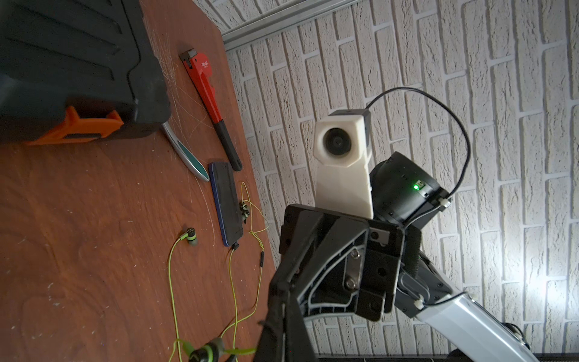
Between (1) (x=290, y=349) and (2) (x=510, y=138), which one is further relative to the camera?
(2) (x=510, y=138)

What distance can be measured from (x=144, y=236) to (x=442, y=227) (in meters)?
0.678

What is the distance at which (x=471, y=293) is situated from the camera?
1.893ft

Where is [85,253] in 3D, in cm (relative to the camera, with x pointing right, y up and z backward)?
(-16.5, -5.2, -16.7)

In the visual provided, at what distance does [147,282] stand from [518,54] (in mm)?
813

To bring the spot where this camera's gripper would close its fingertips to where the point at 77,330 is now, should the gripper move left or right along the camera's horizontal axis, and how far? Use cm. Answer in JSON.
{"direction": "left", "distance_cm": 15.8}

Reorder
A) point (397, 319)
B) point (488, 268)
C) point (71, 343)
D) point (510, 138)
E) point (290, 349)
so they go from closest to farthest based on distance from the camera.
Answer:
point (290, 349) < point (71, 343) < point (510, 138) < point (488, 268) < point (397, 319)

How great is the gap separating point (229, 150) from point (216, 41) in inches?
10.25

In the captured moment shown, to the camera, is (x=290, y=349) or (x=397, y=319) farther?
(x=397, y=319)

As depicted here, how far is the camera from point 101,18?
0.136 meters

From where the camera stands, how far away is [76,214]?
6.53 inches

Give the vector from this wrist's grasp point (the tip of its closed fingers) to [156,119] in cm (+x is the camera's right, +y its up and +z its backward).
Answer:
(-10.8, 10.3, -7.5)

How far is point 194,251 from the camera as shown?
287 mm

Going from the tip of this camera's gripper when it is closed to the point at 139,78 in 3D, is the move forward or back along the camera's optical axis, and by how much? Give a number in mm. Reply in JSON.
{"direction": "forward", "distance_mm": 58}

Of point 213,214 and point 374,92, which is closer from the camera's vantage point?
point 213,214

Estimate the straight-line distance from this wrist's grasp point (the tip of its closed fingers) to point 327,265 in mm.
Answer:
46

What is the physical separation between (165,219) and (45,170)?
0.114m

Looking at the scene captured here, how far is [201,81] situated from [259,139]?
0.904 ft

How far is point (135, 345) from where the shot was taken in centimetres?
19.1

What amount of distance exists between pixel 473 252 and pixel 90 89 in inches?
31.45

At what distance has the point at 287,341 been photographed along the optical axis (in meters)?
0.068

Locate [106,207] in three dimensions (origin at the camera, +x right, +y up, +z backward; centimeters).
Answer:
(-16.6, -1.8, -18.8)

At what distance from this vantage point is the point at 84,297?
161 millimetres

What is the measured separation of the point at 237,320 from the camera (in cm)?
35.6

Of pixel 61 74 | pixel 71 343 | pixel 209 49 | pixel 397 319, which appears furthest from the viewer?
pixel 397 319

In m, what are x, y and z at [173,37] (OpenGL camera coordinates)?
(-0.180, 0.224, -0.325)

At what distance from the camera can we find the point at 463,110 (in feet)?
1.638
